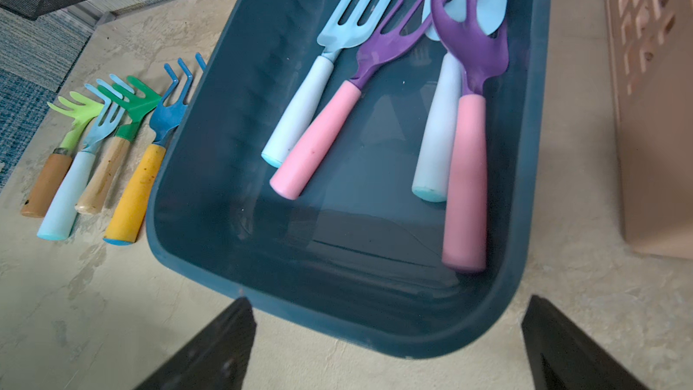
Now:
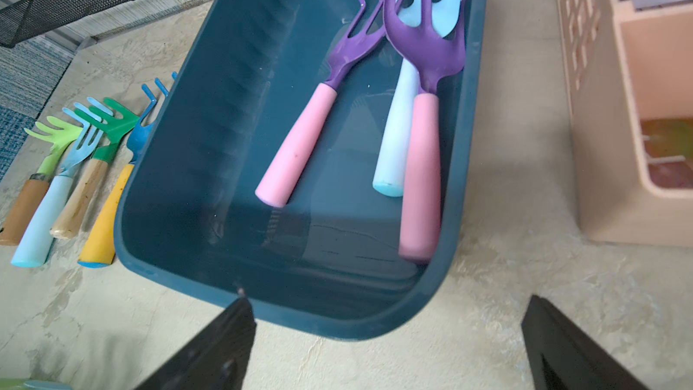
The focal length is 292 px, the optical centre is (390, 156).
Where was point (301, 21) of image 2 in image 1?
[329, 6]
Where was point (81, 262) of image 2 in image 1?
[106, 239]
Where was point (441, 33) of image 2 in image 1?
[485, 31]
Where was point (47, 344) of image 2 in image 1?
[73, 316]
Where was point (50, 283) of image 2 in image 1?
[74, 257]
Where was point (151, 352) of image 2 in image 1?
[175, 331]
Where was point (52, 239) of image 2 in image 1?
[76, 213]
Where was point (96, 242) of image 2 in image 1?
[121, 220]
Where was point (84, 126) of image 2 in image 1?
[105, 102]
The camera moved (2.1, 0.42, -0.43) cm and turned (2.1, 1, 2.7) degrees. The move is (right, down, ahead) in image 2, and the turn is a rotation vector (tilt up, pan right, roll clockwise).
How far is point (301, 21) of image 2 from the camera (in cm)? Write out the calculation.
In image 1: (329, 6)
Lens distortion: small, but non-square pixels can throw off triangulation
Depth: about 33.1 cm
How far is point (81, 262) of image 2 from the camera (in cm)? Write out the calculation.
In image 1: (106, 239)
Lens distortion: small, but non-square pixels can throw off triangulation
Depth: about 28.9 cm
